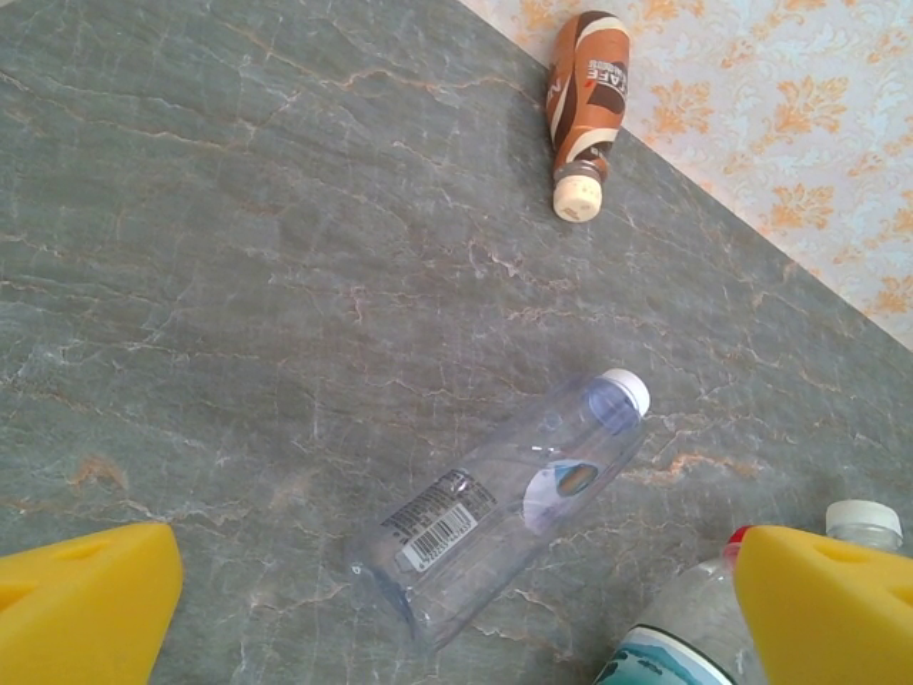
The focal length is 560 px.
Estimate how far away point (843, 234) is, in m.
0.499
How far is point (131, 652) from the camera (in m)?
0.082
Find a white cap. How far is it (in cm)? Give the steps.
Position in the image: (578, 193)
Endpoints: (554, 199), (601, 199)
Span in the image = 601 - 554 = 47 px
Actual span ≈ 3.2 cm
Distance from the camera = focal length * actual span / span in the image = 560 * 3.2 / 47 = 38.1 cm
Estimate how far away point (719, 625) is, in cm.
25.8
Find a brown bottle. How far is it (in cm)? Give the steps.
Position in the image: (588, 79)
Endpoints: (547, 110), (621, 121)
Span in the image = sqrt((621 - 547)^2 + (121 - 110)^2) = 75 px
Actual span ≈ 5.4 cm
Distance from the camera = focal length * actual span / span in the image = 560 * 5.4 / 75 = 40.3 cm
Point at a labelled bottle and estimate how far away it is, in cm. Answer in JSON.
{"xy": [438, 557], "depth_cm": 20.9}
